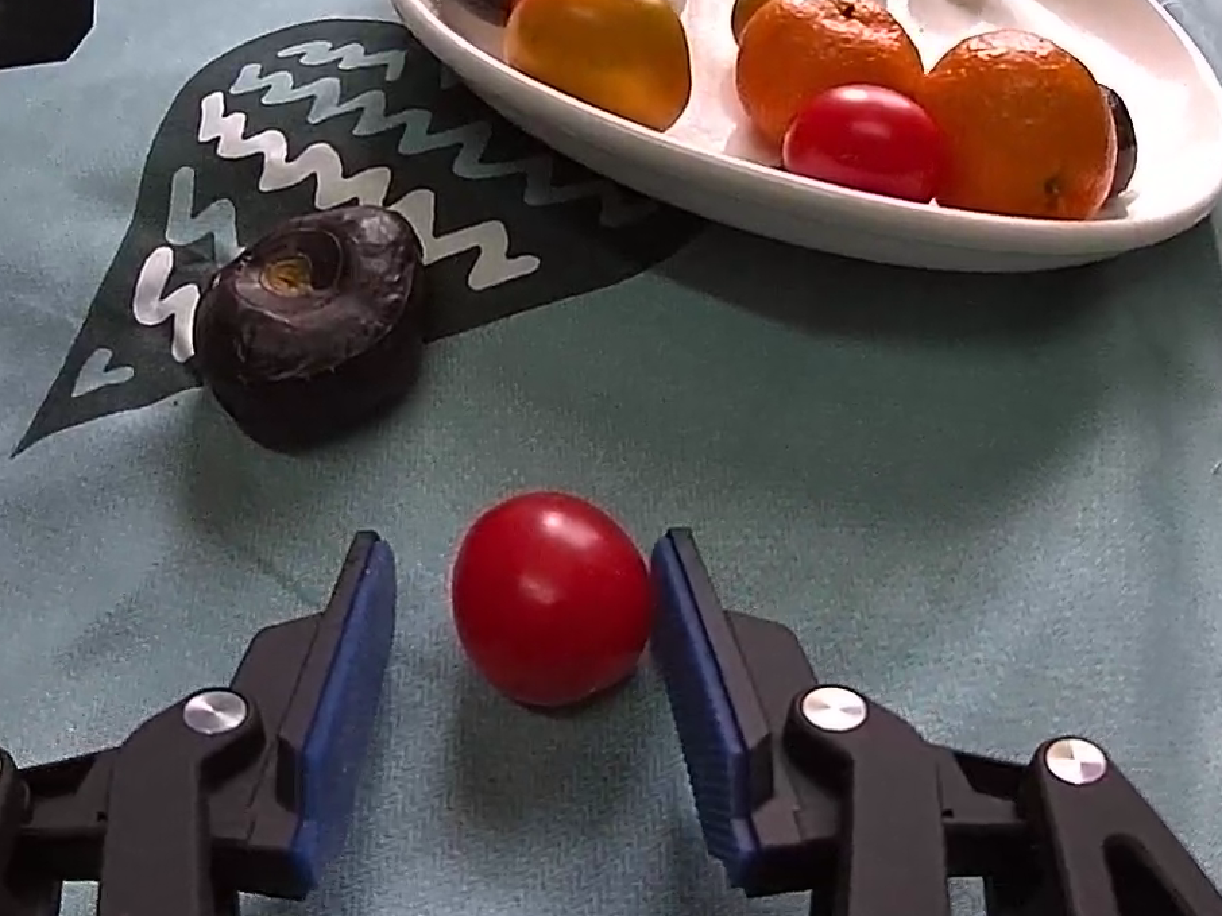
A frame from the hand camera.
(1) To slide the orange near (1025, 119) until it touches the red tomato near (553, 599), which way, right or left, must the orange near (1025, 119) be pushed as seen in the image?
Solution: left
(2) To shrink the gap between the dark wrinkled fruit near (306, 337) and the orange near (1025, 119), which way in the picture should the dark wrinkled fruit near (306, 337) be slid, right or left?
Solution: right
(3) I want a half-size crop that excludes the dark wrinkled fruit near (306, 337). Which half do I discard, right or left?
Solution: left
